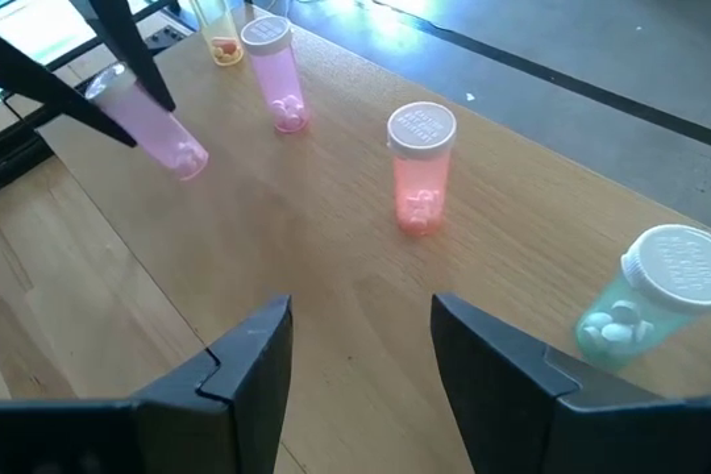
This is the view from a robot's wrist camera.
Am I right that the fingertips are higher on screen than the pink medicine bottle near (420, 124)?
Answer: no
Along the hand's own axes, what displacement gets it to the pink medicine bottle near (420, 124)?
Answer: right 0.025 meters / up 0.038 meters / forward 0.076 meters
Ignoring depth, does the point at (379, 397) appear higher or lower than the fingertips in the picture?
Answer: lower
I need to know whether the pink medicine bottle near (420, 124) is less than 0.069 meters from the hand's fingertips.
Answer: no
